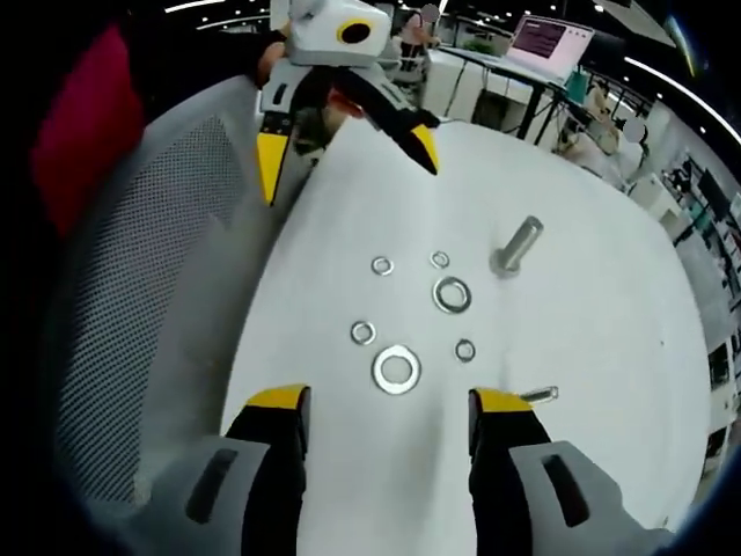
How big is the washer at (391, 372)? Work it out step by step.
True size ≈ 3.5 cm
Opposite edges: (376, 383), (416, 357)
Size in pixels = √((416 - 376)² + (383 - 357)²) = 48 px
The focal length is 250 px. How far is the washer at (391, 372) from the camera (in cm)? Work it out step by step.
Distance from the camera = focal length × true size / size in pixels = 250 × 3.5 / 48 = 18.2 cm
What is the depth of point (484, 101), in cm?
144.9
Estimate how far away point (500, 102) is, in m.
1.40
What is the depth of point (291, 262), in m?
0.21
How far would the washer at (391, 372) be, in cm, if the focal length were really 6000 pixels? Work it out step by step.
Distance from the camera = focal length × true size / size in pixels = 6000 × 3.5 / 48 = 437.5 cm
